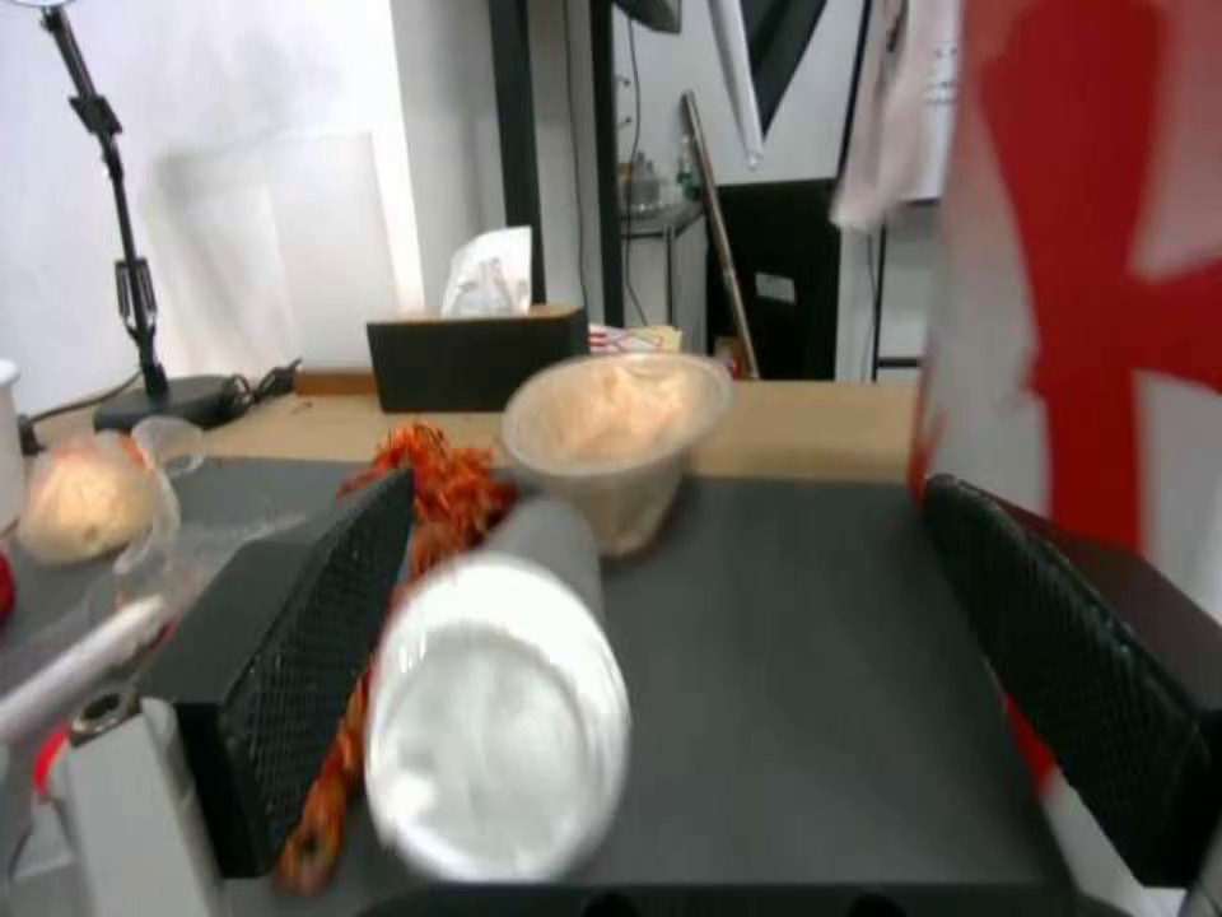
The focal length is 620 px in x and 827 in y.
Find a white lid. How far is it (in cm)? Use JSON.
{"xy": [503, 713], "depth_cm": 19.4}
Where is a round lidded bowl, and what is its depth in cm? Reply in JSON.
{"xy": [618, 427], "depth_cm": 48.6}
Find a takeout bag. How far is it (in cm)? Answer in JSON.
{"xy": [1108, 256], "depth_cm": 17.6}
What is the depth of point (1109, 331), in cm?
17.5
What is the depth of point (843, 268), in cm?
251.0
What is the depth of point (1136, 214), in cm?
16.5
